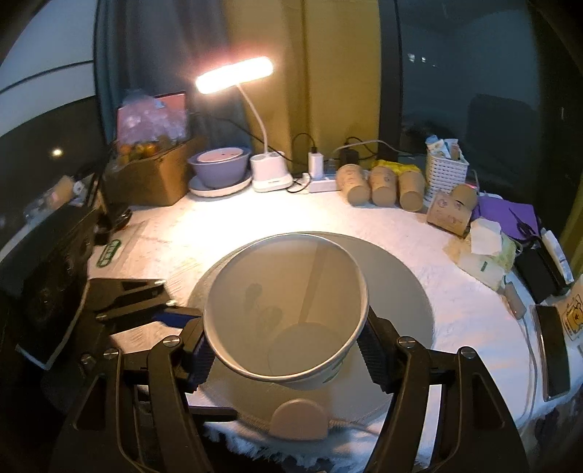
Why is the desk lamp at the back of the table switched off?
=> The desk lamp is actually switched on.
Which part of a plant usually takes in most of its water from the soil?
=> The roots
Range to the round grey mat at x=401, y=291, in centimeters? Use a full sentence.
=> In this image, the depth of the round grey mat at x=401, y=291 is roughly 26.7 centimetres.
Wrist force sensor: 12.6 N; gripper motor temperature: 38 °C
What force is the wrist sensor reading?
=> 12.6 N
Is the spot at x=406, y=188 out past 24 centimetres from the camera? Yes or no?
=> yes
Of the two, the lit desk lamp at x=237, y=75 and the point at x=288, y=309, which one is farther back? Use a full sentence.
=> Depth comparison of the lit desk lamp at x=237, y=75 and the point at x=288, y=309: the farther is the lit desk lamp.
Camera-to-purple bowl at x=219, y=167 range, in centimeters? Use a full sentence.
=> The distance from the camera to the purple bowl at x=219, y=167 is 50.1 centimetres.
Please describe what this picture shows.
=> Black gripper fingers are around a pale round container above a cluttered white table, with household items and curtains in the background.
